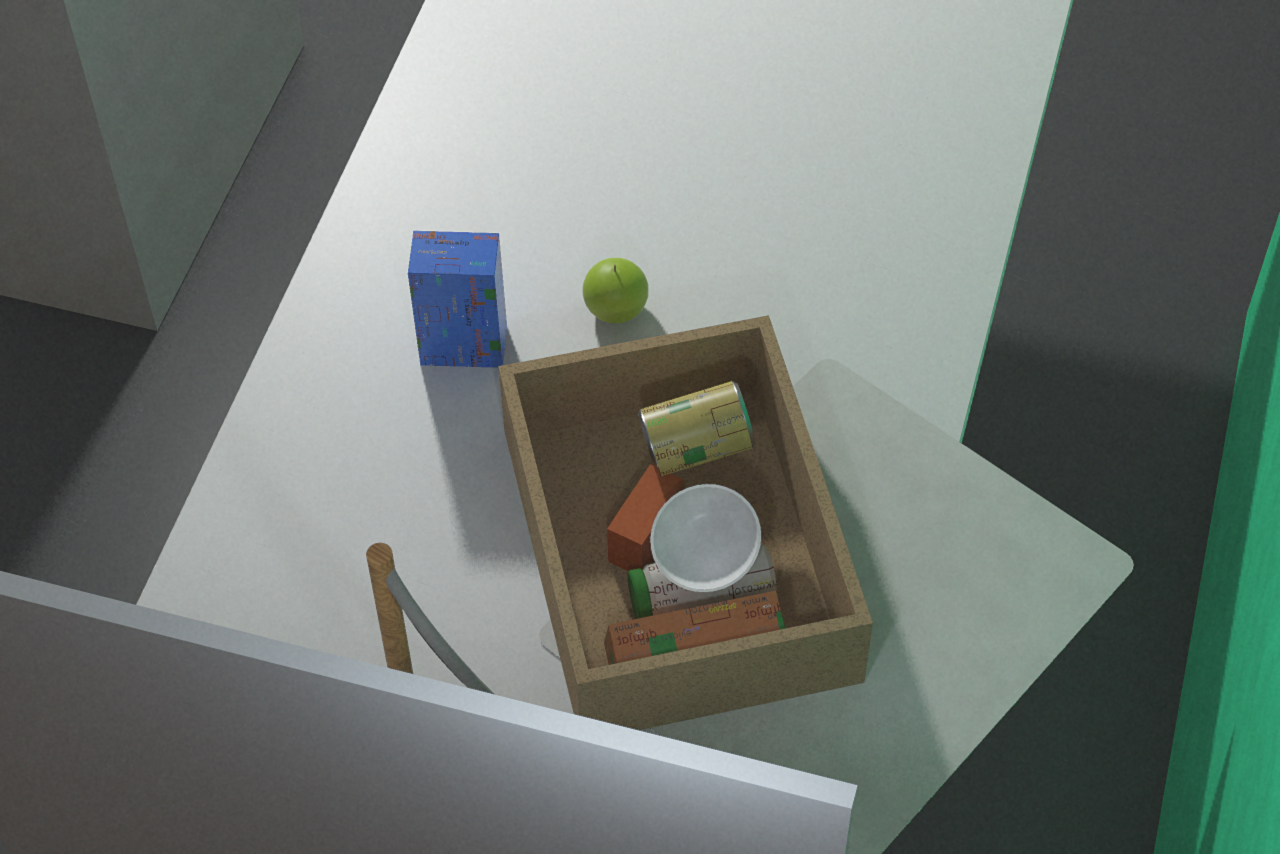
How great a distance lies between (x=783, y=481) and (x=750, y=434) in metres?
0.136

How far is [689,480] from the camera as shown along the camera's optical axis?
257.5cm

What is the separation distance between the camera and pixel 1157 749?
3.235 m

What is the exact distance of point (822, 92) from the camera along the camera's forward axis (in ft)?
9.579

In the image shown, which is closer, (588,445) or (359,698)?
(359,698)

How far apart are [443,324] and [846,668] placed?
1.969 ft

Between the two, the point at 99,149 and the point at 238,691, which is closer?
the point at 238,691

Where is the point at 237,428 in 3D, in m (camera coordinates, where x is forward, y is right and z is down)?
(2.627, -0.450, 0.002)

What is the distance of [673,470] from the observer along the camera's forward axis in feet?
8.107

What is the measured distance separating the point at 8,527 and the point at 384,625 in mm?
1486

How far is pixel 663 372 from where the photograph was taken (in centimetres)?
257.6

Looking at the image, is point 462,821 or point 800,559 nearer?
point 462,821

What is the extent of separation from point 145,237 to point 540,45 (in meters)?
0.865

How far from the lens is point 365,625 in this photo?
2476 mm

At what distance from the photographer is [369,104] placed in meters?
3.953

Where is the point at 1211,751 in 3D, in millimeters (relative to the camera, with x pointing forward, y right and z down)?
(2690, 654, 371)

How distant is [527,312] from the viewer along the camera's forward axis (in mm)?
2720

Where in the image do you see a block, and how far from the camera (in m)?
[639,520], 2.467 m
